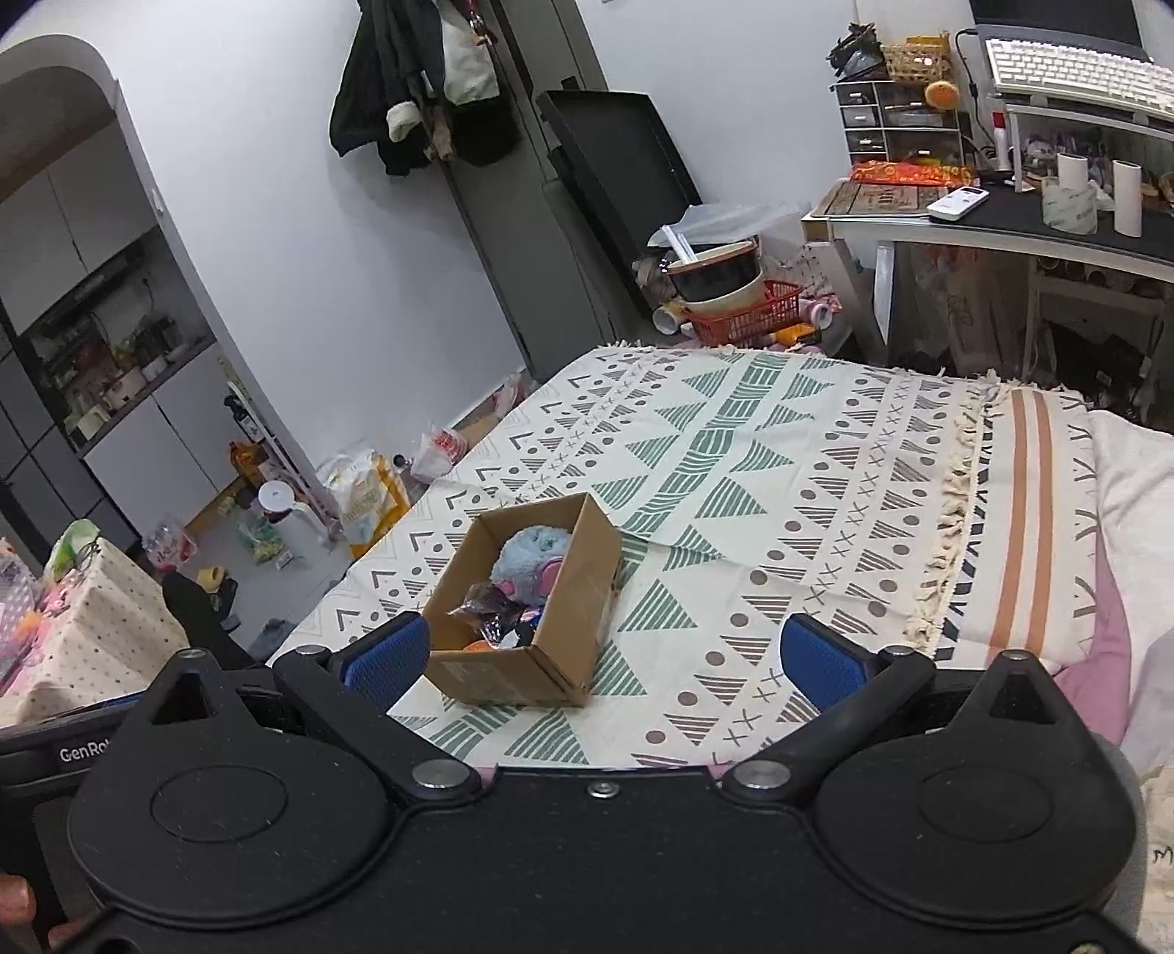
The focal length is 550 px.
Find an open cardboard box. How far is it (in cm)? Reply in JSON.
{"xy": [513, 664], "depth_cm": 42.3}
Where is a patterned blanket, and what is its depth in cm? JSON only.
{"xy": [771, 470], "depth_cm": 61.5}
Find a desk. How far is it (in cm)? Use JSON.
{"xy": [990, 213], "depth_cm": 51.2}
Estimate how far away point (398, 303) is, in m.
1.615
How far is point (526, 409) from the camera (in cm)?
94.6
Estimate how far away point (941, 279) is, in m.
0.817
